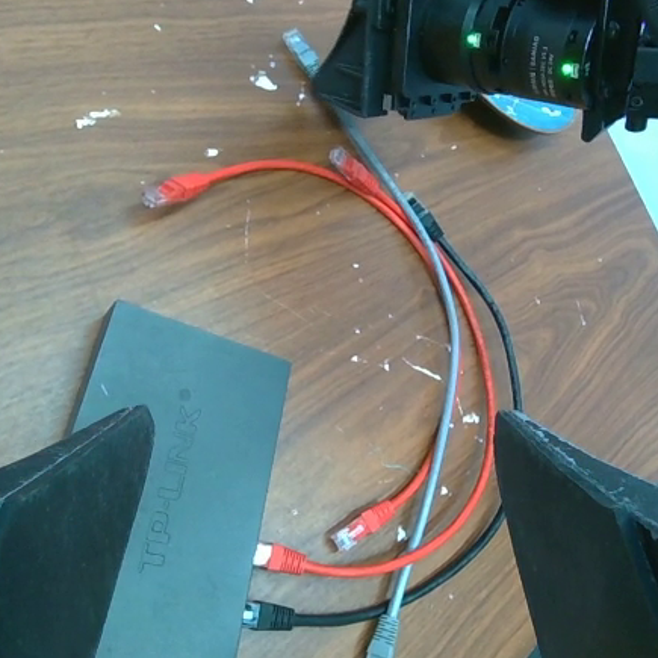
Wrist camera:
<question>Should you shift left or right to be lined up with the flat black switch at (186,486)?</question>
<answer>left</answer>
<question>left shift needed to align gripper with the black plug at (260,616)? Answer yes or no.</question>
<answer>yes</answer>
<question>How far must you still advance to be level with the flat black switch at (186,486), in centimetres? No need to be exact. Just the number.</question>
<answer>5</answer>
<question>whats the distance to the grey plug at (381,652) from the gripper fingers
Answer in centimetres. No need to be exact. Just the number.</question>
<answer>24</answer>
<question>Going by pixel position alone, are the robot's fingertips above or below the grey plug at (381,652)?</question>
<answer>above</answer>
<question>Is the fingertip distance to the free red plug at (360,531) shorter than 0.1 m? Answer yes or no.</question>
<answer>no</answer>
